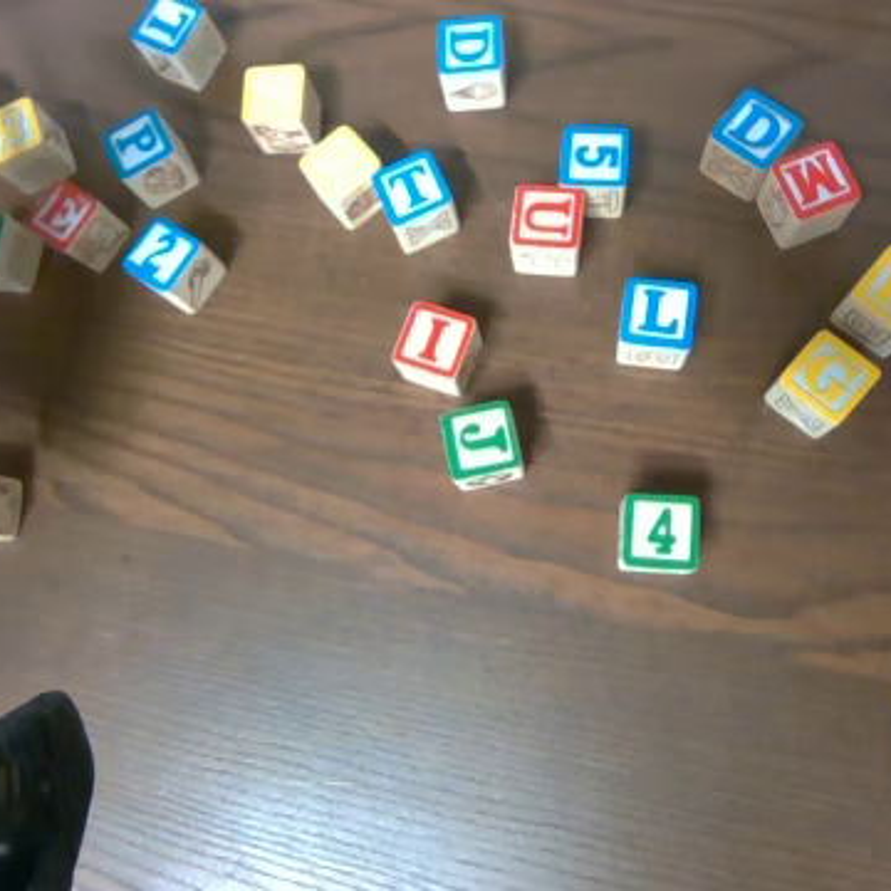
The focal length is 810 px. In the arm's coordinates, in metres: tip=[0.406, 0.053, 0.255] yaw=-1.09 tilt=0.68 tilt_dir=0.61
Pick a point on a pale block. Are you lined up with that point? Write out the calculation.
Pale block: at (340, 164)
Going straight down, the gripper lands at: (534, 672)
Error right in the picture ≈ -0.085 m
Error up in the picture ≈ 0.227 m
Picture right, in the arm's axes = (cos(yaw), sin(yaw)) = (cos(-1.09), sin(-1.09)) = (0.462, -0.887)
Picture up, in the arm's axes = (-sin(yaw), cos(yaw)) = (0.887, 0.462)
Move = error right * picture right + error up * picture up = -0.085 * (0.462, -0.887) + 0.227 * (0.887, 0.462) = (0.162, 0.180) m
Goal = tip + move = (0.406, 0.053) + (0.162, 0.180) = (0.568, 0.233) m
Length of the move = sqrt(0.162^2 + 0.180^2) = 0.242 m
Lined up (within 0.02 m)? 0.242 >= 0.02, so no
